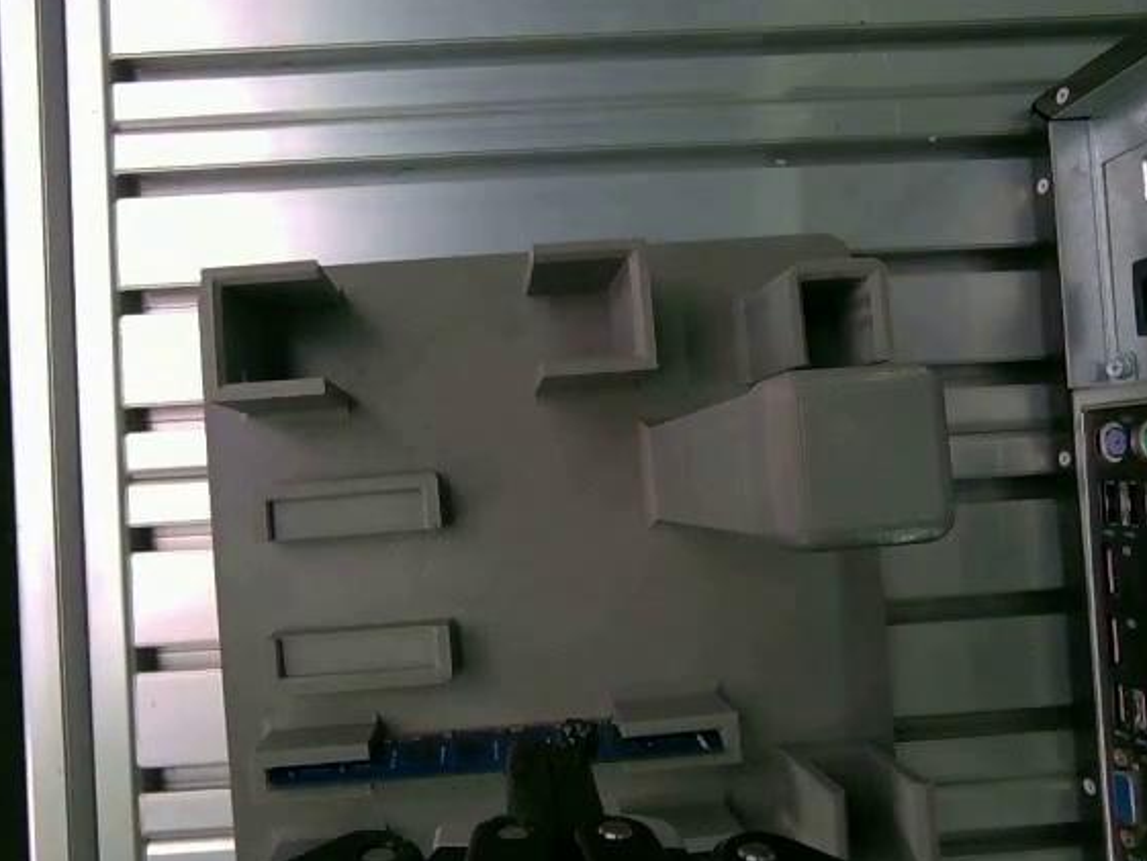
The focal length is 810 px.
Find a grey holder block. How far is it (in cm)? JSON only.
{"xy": [820, 313], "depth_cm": 25.5}
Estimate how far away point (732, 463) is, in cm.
15.5
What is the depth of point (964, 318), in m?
0.276
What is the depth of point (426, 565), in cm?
26.2
